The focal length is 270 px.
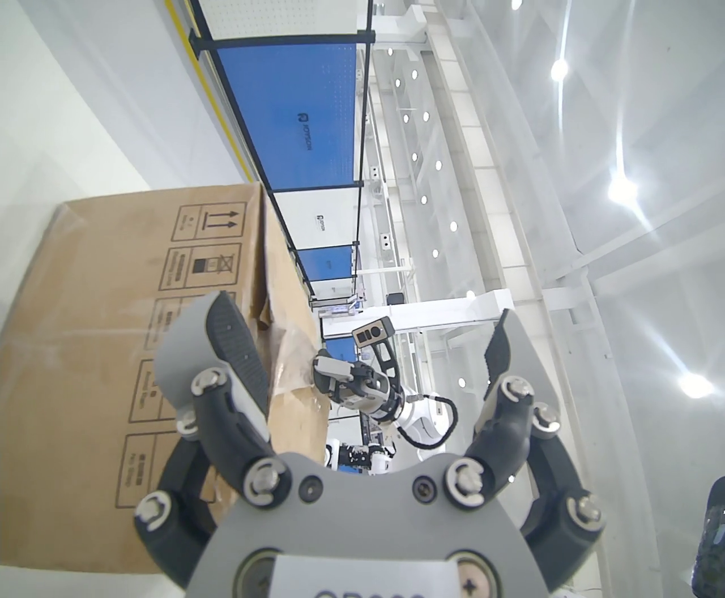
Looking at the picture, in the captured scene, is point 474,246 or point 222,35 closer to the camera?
point 222,35

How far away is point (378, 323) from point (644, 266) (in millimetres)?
5460

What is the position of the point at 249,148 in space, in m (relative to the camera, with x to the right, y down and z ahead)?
(-1.097, -1.386, 2.430)

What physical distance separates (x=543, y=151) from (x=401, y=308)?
4979 mm

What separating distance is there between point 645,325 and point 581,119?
3.917 m

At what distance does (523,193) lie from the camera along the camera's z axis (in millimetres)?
7131

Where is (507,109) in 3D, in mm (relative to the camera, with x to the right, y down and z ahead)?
(3719, -5119, 7028)

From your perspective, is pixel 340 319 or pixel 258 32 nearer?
pixel 258 32

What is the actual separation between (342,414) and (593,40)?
7.119 meters

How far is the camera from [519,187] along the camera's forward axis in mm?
7249

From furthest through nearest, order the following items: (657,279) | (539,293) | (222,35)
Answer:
1. (539,293)
2. (657,279)
3. (222,35)

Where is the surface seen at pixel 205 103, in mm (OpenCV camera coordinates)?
(-1115, -1334, 1762)

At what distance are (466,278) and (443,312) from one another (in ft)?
7.859

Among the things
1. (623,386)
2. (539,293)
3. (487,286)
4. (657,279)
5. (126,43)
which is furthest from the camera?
(487,286)

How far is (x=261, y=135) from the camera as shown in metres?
2.303

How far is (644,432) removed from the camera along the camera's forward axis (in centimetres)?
396.0

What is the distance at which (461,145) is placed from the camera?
8519mm

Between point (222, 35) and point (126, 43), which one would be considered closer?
point (126, 43)

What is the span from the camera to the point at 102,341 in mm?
156

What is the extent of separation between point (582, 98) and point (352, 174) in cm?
508.0

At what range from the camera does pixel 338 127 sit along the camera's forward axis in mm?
2316

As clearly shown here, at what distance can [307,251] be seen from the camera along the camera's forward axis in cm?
430.4

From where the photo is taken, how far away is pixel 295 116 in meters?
2.183
